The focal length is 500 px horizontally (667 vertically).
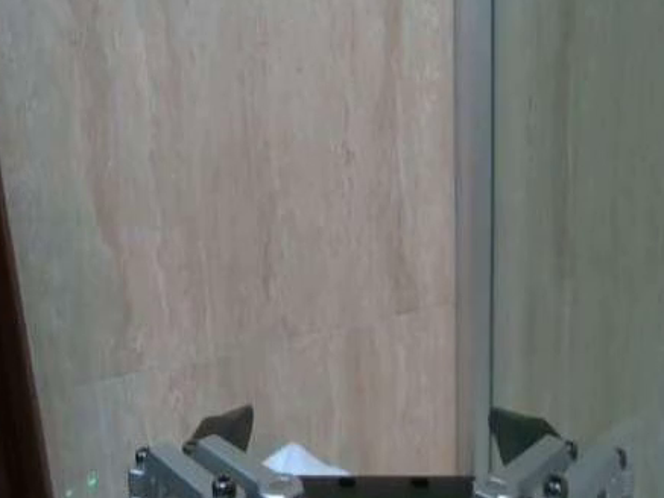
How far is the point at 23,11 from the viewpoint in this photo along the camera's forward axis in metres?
0.465

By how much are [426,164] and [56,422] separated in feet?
1.537

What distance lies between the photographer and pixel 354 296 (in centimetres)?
60.5

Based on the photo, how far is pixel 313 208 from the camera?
0.573 metres

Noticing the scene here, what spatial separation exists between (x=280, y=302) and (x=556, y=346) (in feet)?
1.173

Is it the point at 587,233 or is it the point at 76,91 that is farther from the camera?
the point at 587,233

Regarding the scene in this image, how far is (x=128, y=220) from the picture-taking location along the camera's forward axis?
51.6 centimetres

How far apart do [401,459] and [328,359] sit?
0.157 meters

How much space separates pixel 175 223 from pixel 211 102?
104 millimetres

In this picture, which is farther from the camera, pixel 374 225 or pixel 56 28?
pixel 374 225

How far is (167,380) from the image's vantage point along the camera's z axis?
551 mm

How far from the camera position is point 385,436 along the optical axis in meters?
0.645

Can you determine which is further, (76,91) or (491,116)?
(491,116)

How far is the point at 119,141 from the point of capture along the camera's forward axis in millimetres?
503

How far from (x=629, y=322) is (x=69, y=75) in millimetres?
679

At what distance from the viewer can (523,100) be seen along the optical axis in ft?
1.977

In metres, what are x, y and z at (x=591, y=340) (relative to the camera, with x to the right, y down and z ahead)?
(0.339, 0.090, 0.626)

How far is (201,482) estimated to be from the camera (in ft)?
0.427

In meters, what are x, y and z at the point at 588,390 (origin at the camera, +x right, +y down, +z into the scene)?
(0.339, 0.141, 0.633)

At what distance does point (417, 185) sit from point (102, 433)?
0.418 m

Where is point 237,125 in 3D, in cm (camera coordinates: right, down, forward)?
(-10.1, -10.0, 53.5)
